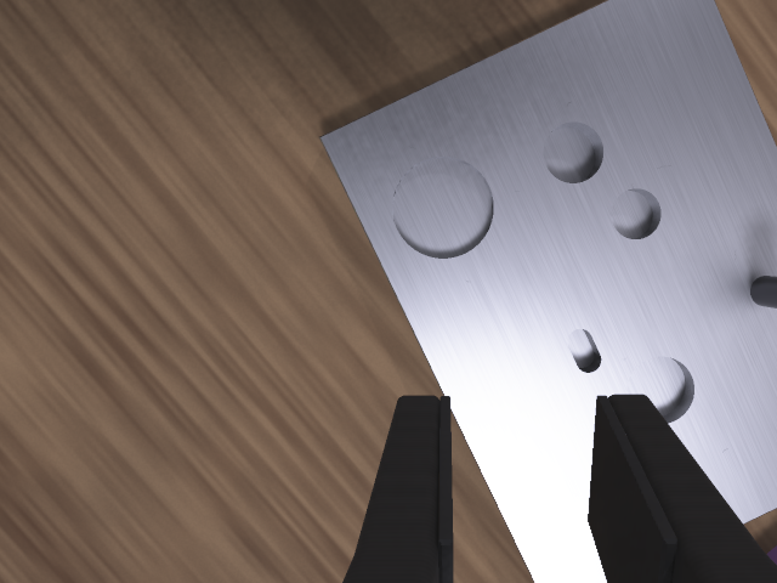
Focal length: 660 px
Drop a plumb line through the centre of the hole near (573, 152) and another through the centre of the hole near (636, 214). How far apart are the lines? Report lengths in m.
~0.029 m.
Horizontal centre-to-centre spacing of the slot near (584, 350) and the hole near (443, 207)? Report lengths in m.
~0.067 m.
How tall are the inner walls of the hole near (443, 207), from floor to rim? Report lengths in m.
~0.005 m.
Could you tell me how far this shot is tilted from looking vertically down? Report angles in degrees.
~5 degrees.
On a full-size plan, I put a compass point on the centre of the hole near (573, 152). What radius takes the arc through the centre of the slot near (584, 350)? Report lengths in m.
~0.066 m.
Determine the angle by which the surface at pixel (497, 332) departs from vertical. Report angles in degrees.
~90 degrees.
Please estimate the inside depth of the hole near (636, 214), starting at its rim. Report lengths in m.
~0.008 m.
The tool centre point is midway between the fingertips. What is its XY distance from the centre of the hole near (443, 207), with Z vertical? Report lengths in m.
~0.042 m.
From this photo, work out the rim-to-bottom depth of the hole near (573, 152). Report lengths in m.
~0.011 m.
